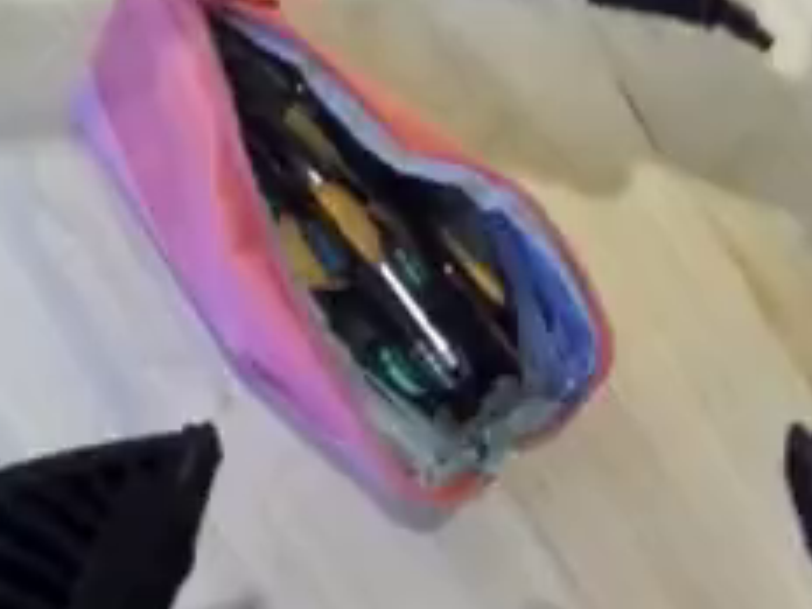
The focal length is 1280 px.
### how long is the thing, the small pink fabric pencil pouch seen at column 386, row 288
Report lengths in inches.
~8.6 in

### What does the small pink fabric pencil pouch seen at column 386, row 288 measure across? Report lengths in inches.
~4.1 in

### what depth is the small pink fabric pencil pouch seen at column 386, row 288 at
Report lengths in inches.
~18.9 in

